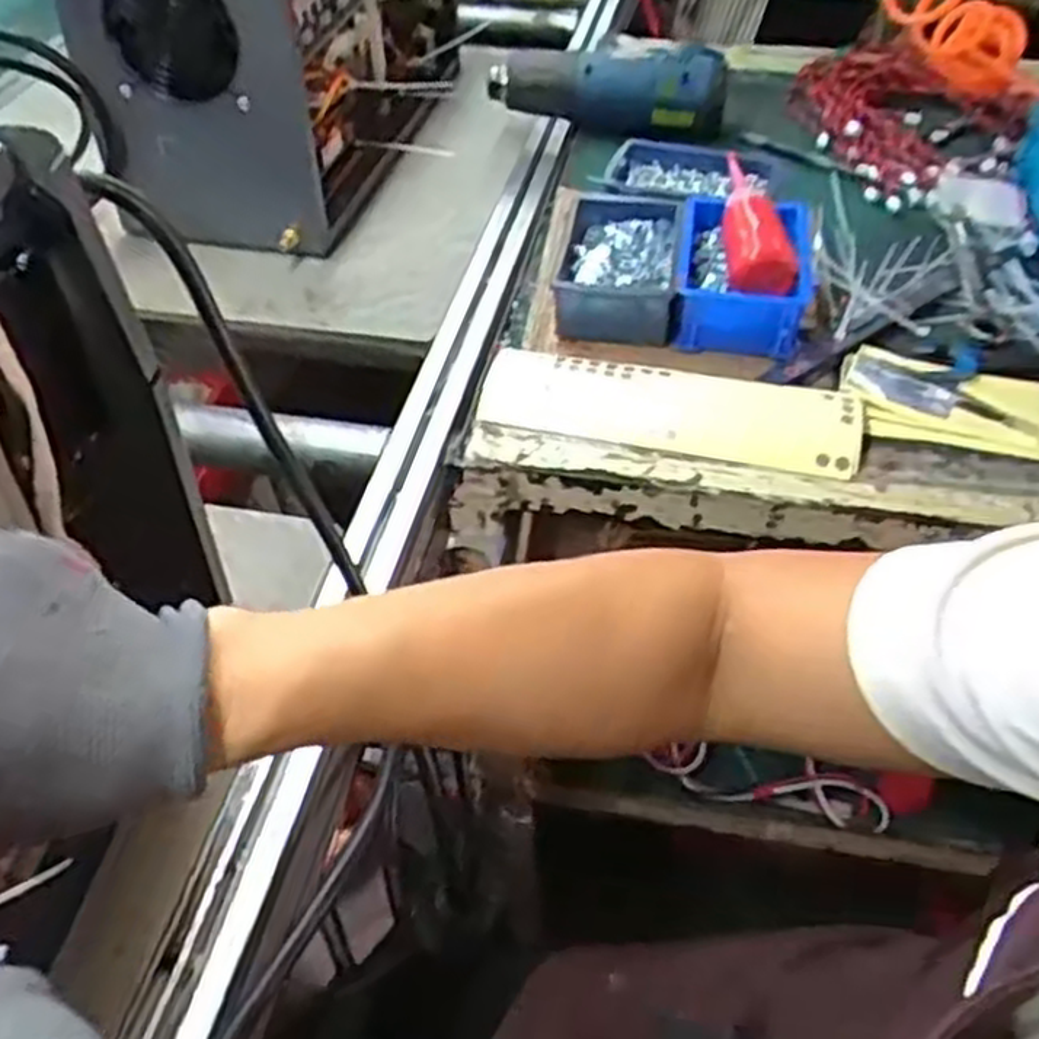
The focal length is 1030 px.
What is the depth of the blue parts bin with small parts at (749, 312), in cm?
81.9
